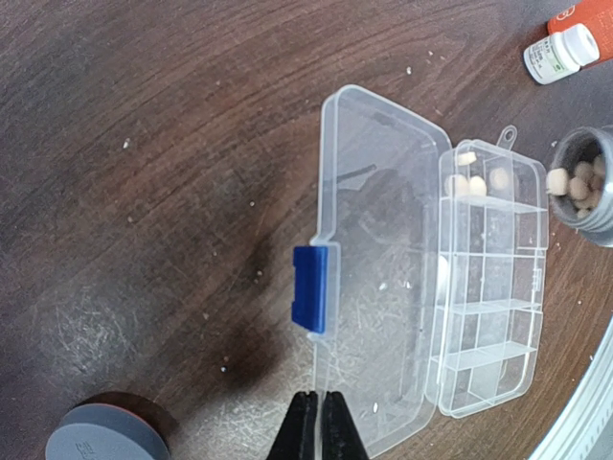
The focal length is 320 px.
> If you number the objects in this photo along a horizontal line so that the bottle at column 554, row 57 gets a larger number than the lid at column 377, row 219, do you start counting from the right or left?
Left.
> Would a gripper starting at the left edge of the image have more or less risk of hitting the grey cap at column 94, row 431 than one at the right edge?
More.
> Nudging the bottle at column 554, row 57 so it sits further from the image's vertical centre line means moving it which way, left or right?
Right.
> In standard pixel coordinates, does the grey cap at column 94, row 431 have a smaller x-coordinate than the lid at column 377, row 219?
Yes.
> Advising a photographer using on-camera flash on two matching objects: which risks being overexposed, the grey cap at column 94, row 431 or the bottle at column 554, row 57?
The grey cap.
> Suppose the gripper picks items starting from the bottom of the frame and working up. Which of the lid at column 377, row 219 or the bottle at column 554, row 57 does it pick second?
The bottle.
